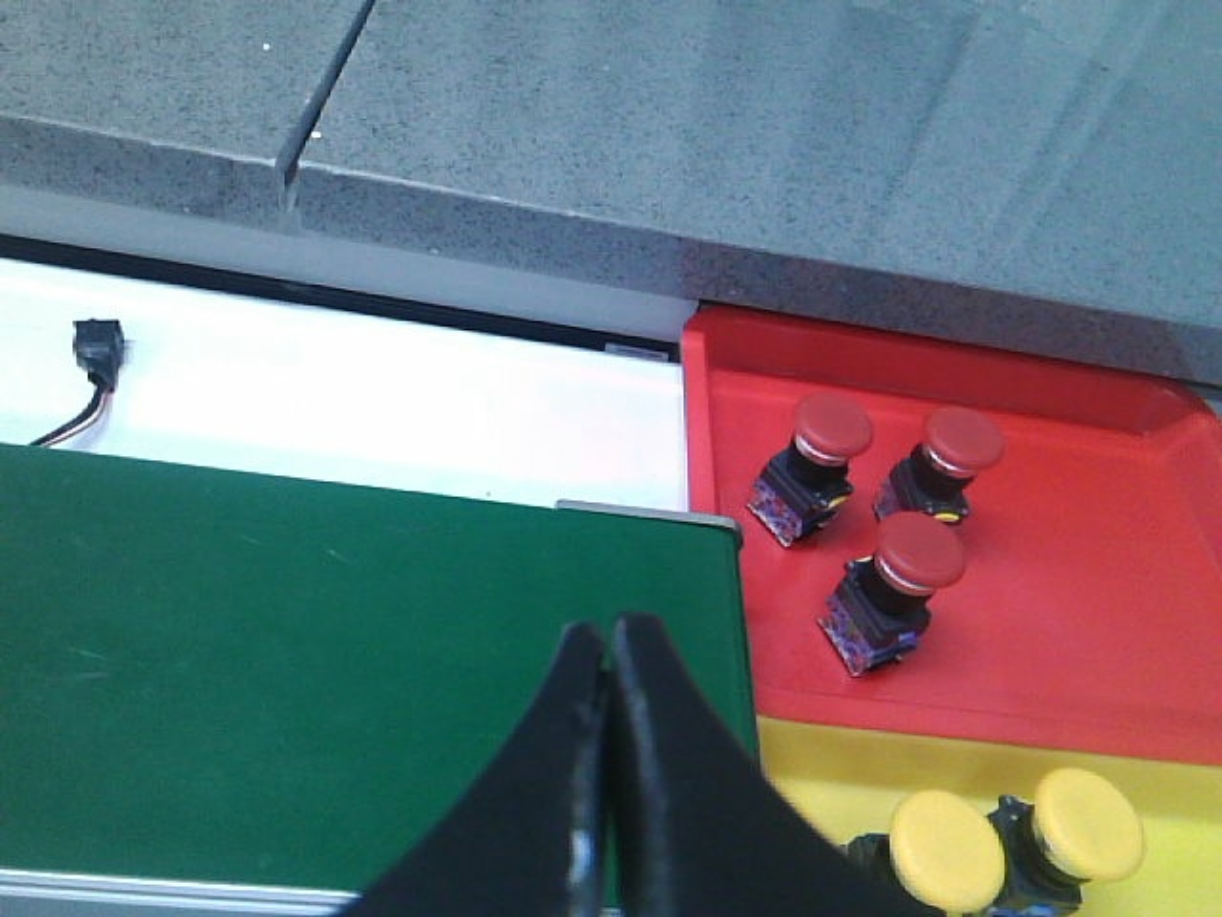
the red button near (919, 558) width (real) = 3.6 cm.
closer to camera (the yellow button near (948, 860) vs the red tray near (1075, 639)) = The yellow button.
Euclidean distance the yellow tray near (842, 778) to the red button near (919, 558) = 9.7 cm.
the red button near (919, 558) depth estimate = 38.4 cm.
